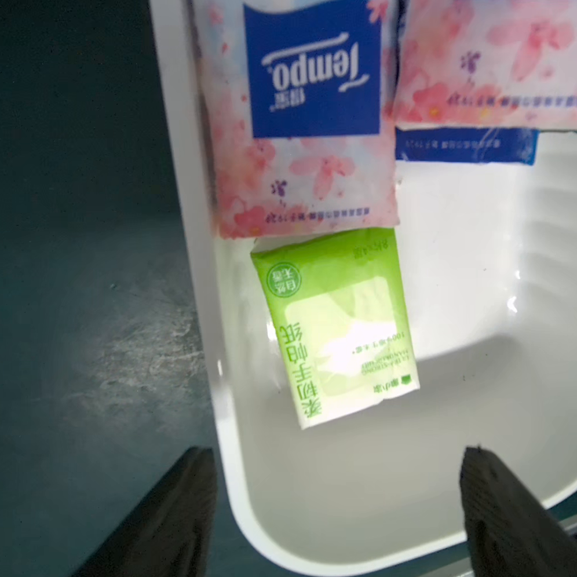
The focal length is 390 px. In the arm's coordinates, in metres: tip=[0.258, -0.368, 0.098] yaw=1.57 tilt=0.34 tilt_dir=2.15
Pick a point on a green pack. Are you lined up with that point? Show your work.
Green pack: pixel (335, 325)
Going straight down, the gripper lands at: (302, 364)
Gap right in the image ≈ 0.012 m
Gap up in the image ≈ 0.013 m
Image right, in the arm's axes = (cos(yaw), sin(yaw)) = (cos(1.57), sin(1.57)) = (0.001, 1.000)
Image up, in the arm's axes = (-sin(yaw), cos(yaw)) = (-1.000, 0.001)
Move = gap right · image right + gap up · image up = 0.012 · (0.001, 1.000) + 0.013 · (-1.000, 0.001) = (-0.013, 0.012) m
Goal = tip + move = (0.258, -0.368) + (-0.013, 0.012) = (0.245, -0.356) m
Length of the move = √((-0.013)² + 0.012²) = 0.018 m
Lined up (within 0.02 m)? 0.018 < 0.02, so yes
